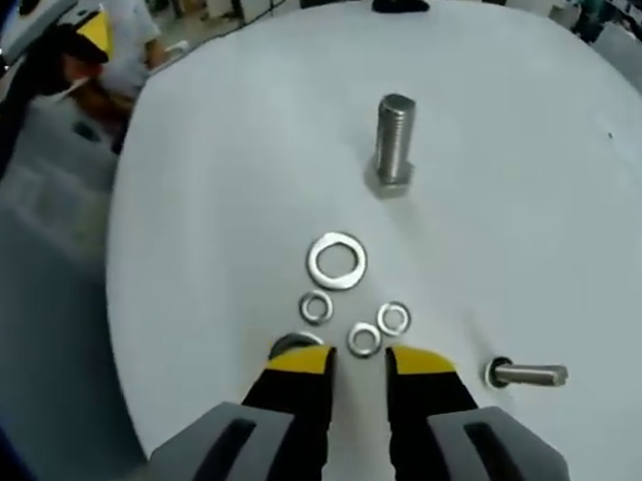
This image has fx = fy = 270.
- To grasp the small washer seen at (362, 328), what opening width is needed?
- Approx. 18mm
